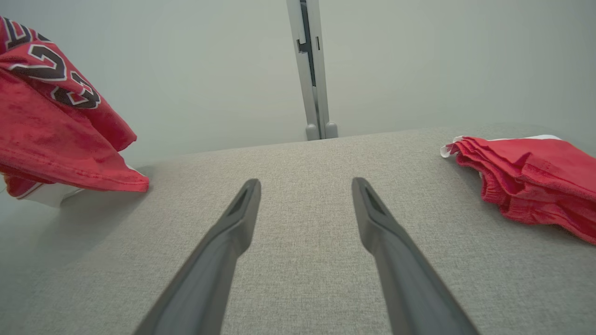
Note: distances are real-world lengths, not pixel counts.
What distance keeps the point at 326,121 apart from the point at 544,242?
2.107ft

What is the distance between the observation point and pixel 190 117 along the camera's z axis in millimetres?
822

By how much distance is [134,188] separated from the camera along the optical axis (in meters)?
0.357

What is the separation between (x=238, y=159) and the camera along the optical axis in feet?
1.390

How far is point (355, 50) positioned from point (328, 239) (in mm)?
597

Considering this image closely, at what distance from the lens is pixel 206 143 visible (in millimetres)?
880

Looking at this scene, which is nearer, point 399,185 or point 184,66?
point 399,185

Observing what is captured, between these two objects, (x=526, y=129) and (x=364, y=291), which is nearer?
(x=364, y=291)

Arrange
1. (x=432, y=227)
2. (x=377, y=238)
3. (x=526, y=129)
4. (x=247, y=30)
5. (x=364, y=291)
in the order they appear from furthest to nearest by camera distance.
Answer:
(x=247, y=30)
(x=526, y=129)
(x=432, y=227)
(x=364, y=291)
(x=377, y=238)

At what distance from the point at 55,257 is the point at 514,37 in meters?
1.064

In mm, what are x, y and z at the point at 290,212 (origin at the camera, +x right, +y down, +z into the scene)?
(-9, 57, 280)

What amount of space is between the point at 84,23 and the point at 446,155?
102.4 cm

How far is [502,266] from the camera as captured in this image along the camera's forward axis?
0.191 metres

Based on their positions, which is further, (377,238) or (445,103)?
(445,103)

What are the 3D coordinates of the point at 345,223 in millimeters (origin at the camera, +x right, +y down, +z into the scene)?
(53, 63, 253)

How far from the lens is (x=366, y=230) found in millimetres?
85

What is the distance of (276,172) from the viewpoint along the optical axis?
1.177ft

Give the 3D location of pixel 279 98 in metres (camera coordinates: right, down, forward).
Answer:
(-0.059, -0.223, 0.756)

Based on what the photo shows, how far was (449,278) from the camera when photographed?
19.2 cm

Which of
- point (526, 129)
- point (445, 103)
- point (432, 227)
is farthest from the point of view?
point (445, 103)

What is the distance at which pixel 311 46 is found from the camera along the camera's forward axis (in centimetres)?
66.2

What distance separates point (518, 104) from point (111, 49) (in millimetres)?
1288

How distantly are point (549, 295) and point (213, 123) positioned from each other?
34.21 inches
